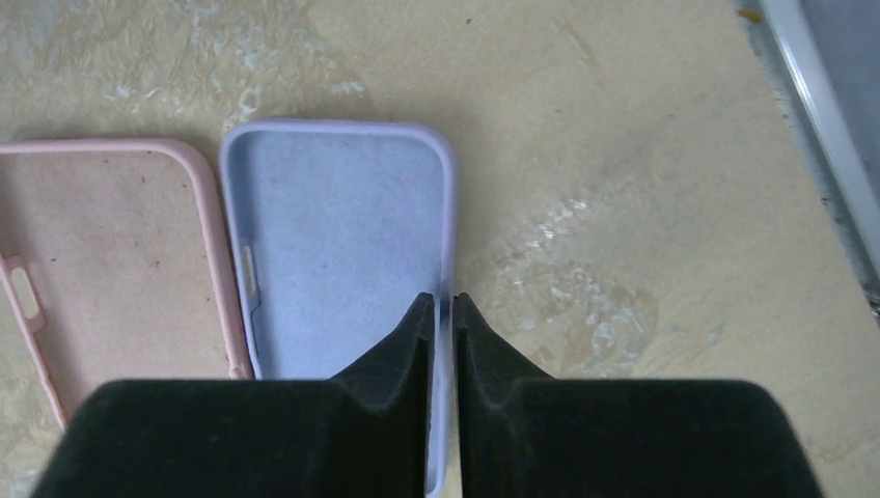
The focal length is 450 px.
[request] left or right of the jaws: the pink case near (111, 201)
[reply] left
[request] Could you estimate how far the lilac case near (340, 186) is from the fingertips of the gripper in mm? Number only.
[reply] 53
[request] Along the approach axis, how far is the pink case near (111, 201) ahead of the jaws in mm? Number only.
[reply] 30
